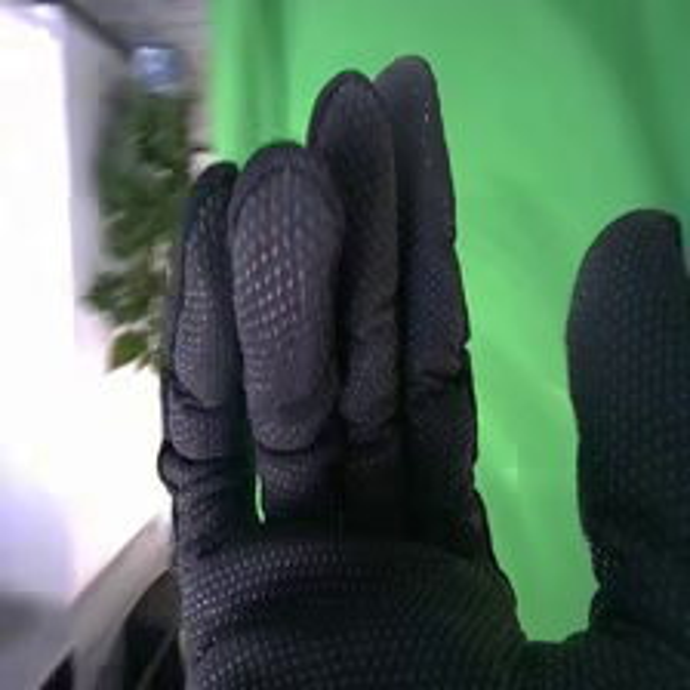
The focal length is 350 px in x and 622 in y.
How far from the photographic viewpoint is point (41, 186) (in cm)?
226.2

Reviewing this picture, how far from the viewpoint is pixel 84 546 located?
2.498 metres

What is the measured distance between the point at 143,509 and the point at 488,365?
9.854ft

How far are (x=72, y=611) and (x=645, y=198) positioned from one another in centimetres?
342.9

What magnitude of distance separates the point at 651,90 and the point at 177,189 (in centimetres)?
270.0

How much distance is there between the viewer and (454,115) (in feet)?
3.875

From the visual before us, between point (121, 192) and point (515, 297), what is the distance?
2.566 metres

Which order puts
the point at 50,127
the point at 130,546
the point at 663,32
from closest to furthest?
the point at 663,32 → the point at 50,127 → the point at 130,546

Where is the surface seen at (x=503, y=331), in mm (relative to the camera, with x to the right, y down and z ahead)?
(531, -22, 1188)

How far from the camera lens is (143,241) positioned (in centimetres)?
254.4

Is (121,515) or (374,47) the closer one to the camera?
(374,47)

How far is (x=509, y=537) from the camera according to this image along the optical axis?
4.005ft

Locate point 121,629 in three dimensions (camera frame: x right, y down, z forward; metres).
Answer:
(-1.833, 1.307, 2.786)

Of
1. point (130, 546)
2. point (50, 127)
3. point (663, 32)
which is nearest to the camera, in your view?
point (663, 32)

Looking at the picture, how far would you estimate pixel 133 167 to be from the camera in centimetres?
243.6

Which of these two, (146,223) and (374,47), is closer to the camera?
(374,47)

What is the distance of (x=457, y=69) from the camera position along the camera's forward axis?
3.846ft

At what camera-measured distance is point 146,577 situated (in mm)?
3022

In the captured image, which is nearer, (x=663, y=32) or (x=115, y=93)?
(x=663, y=32)

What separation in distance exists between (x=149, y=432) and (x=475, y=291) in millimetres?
2936

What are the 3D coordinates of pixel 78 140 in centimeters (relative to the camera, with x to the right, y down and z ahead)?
(-184.0, -77.7, 235.0)

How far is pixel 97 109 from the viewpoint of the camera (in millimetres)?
2456

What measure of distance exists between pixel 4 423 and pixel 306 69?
2613 mm
